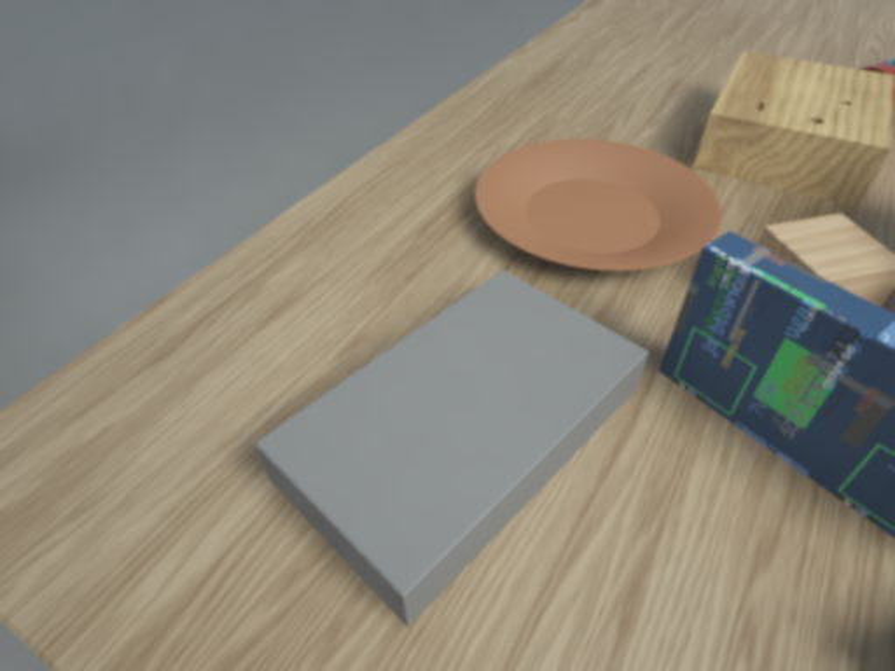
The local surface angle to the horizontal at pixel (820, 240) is 0 deg.
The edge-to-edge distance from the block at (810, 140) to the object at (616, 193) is 1.2 inches.
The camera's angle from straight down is 45 deg.
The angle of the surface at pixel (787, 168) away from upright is 0 deg.
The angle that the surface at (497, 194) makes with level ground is 22 deg.
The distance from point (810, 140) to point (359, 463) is 15.0 inches.
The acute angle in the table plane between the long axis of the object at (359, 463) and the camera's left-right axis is 46 deg.
